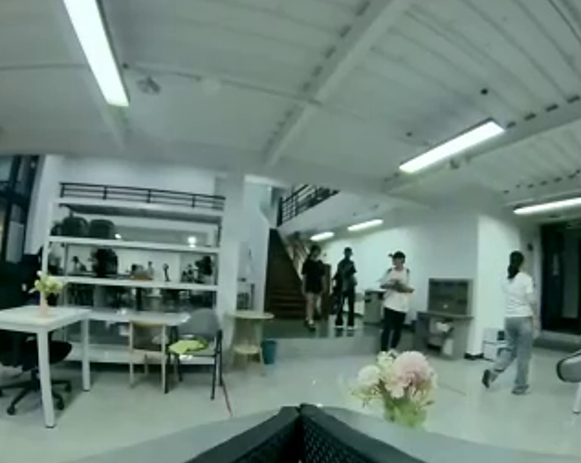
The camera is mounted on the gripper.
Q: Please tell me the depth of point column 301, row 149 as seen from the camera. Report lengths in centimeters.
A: 360.8 centimeters
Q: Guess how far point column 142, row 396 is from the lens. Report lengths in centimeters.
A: 196.8 centimeters
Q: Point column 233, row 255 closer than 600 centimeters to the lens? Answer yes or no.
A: yes
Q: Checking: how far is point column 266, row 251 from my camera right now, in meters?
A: 5.477 meters
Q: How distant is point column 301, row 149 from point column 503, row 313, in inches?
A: 167.7 inches
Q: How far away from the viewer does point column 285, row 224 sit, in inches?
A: 236.1 inches
